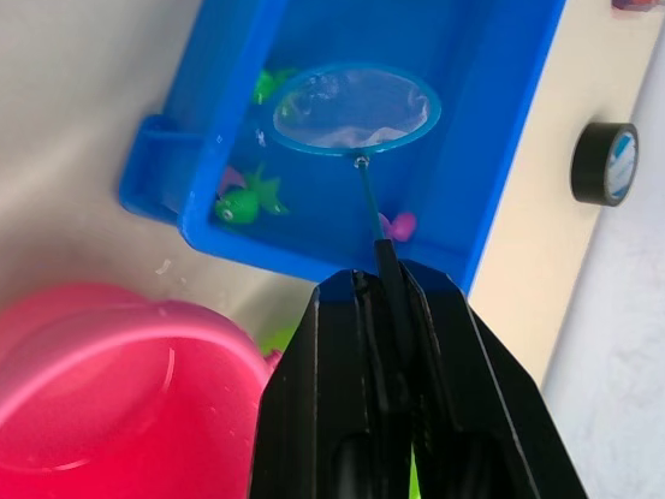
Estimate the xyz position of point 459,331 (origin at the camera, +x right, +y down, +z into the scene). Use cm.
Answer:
(1.8, 1.2, 6.7)

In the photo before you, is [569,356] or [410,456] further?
[569,356]

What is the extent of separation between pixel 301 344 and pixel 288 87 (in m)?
0.139

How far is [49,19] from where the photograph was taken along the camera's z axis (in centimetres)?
18.2

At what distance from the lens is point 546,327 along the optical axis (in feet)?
1.771

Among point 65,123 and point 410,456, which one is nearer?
point 410,456

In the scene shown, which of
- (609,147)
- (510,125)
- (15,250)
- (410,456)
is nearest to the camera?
(410,456)

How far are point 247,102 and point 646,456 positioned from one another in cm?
68.4

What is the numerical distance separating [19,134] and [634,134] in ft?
1.773

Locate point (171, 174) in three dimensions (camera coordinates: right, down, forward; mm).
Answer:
(-62, -29, 183)

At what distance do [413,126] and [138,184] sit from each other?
11.8 cm

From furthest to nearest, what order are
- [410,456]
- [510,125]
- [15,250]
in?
[510,125]
[15,250]
[410,456]

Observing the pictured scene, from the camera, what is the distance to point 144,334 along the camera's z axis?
138 millimetres

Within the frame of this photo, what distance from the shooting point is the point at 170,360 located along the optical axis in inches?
8.62

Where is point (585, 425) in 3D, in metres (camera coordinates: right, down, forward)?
(0.340, 0.236, 0.619)

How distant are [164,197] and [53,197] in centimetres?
4.7

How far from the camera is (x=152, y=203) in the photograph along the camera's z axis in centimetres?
20.2

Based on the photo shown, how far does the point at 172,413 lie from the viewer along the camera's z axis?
0.215 metres

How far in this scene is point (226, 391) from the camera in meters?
0.189

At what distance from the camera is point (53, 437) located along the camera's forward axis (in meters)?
0.194

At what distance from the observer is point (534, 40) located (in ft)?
0.864

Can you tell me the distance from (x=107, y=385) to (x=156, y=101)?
0.413ft
